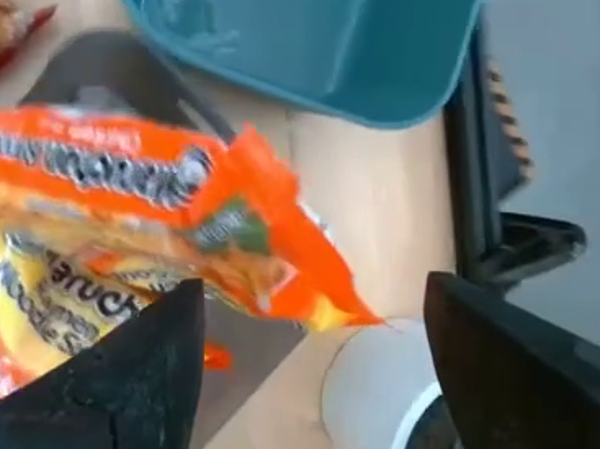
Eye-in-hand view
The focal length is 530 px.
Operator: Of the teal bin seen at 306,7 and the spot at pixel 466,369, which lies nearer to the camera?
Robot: The closer one is the spot at pixel 466,369.
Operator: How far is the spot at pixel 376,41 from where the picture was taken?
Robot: The spot at pixel 376,41 sits about 284 millimetres away.
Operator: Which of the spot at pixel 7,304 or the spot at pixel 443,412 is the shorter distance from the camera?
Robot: Pretty sure it's the spot at pixel 7,304.
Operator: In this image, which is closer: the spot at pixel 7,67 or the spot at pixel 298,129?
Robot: The spot at pixel 7,67 is closest.
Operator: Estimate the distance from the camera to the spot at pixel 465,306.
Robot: 90 millimetres or so.
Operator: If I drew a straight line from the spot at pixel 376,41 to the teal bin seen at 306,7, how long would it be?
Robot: 41 millimetres
